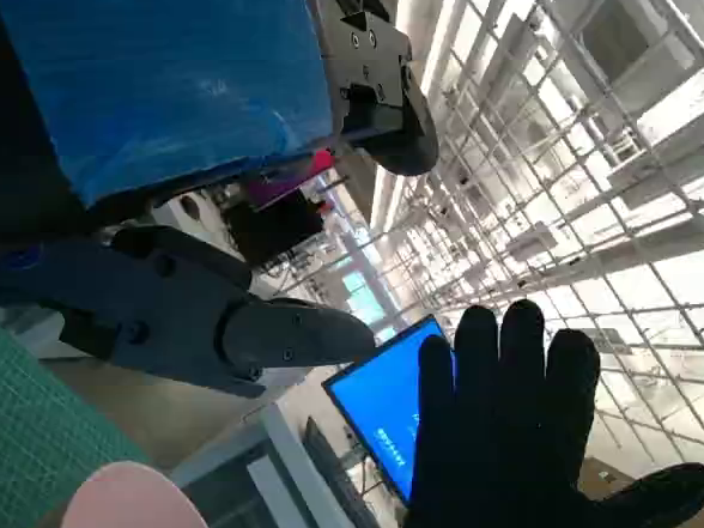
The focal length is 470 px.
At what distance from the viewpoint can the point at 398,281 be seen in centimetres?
547.8

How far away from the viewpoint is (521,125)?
3.825 m

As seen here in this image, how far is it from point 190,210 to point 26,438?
108.9 centimetres

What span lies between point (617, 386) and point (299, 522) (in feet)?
14.462

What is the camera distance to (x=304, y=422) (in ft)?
4.104

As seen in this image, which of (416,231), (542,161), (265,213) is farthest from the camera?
(416,231)

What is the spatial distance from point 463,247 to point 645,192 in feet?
8.739

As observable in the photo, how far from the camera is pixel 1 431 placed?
1.196 feet

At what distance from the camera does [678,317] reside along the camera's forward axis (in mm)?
3496

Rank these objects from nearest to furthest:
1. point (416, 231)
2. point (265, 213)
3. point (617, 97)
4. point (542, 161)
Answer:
point (265, 213) → point (617, 97) → point (542, 161) → point (416, 231)

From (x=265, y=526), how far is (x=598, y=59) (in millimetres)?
2963

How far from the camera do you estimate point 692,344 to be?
11.471ft

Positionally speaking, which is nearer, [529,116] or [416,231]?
[529,116]

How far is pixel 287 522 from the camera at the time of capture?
3.696 ft

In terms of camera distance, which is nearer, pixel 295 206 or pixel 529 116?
pixel 295 206

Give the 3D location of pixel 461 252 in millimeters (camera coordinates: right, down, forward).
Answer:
(1295, -140, 5592)

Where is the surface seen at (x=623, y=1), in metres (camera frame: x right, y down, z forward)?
(1.387, -1.341, 2.432)

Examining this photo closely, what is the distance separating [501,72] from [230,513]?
3.586 metres

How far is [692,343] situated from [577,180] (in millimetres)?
1478

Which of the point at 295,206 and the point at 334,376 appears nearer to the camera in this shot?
the point at 334,376

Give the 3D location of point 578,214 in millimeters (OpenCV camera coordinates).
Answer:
(1785, -386, 3718)

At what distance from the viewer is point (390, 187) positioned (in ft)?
17.489

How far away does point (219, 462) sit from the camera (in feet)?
3.895
